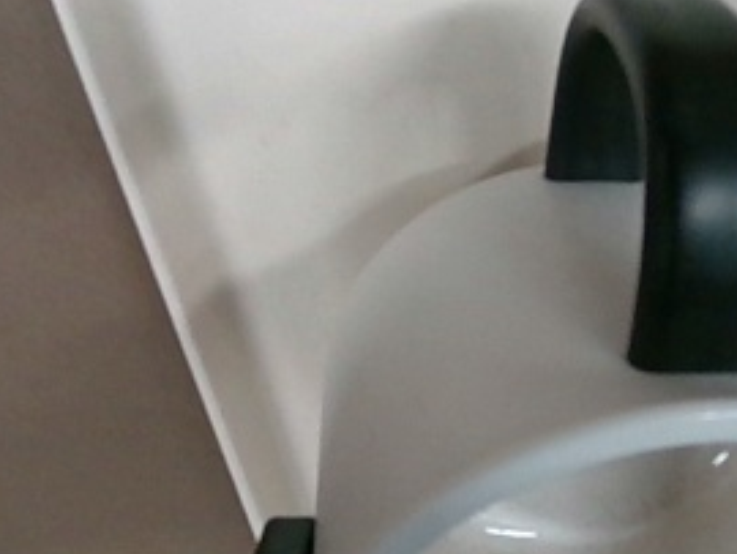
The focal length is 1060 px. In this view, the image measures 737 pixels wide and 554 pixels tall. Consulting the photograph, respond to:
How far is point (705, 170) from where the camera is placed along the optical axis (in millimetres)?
106

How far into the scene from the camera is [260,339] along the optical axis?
0.206 metres

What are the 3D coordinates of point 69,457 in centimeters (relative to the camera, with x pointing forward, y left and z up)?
(22.4, 6.2, -3.7)

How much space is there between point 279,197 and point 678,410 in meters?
0.103

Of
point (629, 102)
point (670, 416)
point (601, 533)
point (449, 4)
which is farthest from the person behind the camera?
point (601, 533)

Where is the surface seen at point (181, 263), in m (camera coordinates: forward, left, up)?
(0.198, 0.035, 0.003)

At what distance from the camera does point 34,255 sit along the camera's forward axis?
0.203 metres

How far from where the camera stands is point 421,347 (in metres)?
0.140

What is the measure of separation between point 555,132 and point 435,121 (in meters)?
0.031

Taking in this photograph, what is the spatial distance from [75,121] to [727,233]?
12.6cm

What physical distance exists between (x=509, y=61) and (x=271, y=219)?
0.170 feet

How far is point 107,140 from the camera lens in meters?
0.182

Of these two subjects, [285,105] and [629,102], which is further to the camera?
[285,105]

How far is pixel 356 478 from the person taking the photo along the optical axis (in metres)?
0.132

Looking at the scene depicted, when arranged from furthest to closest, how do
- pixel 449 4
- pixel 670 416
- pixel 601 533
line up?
pixel 601 533 → pixel 449 4 → pixel 670 416

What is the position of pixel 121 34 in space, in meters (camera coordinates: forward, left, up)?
(0.179, 0.042, 0.042)

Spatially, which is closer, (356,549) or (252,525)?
(356,549)

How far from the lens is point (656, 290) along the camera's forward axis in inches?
4.35

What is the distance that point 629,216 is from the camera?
0.501ft

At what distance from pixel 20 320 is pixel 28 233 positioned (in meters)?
0.019

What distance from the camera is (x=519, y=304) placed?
0.137 meters

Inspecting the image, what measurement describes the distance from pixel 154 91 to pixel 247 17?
2.1cm
